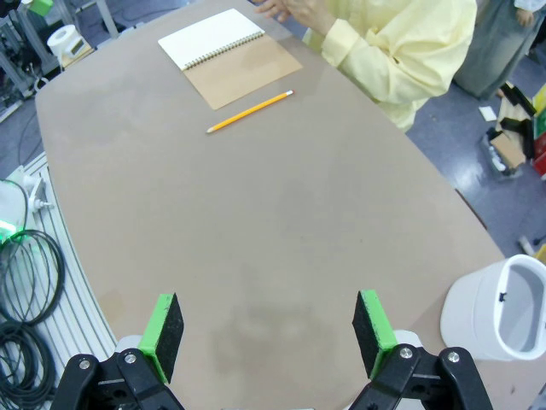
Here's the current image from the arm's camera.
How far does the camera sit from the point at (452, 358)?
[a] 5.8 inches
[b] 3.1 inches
[b] 3.1 inches
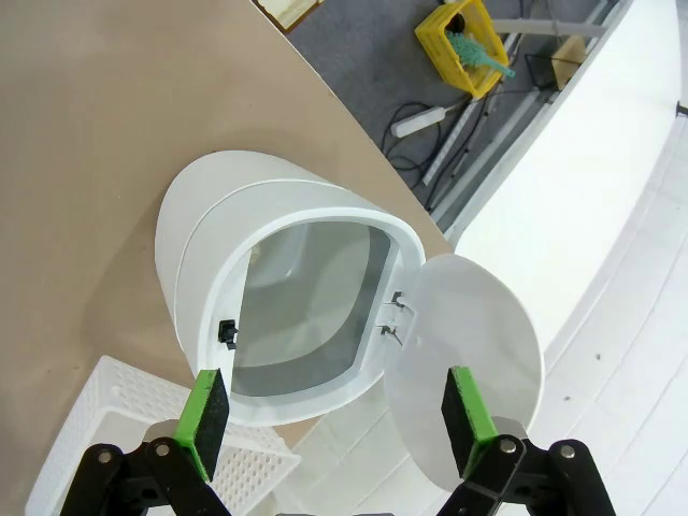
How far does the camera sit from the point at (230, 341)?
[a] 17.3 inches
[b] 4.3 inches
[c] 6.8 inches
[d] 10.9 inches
[c] 6.8 inches
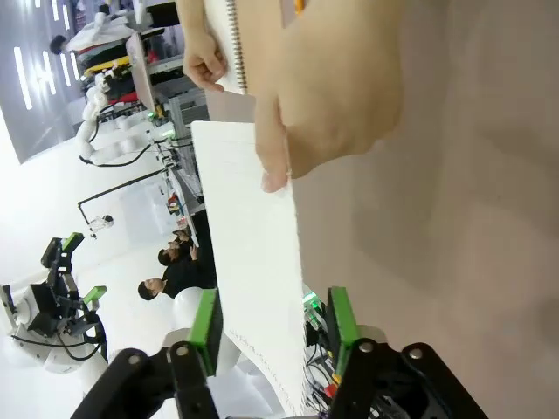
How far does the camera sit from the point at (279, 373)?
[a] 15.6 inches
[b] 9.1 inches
[b] 9.1 inches
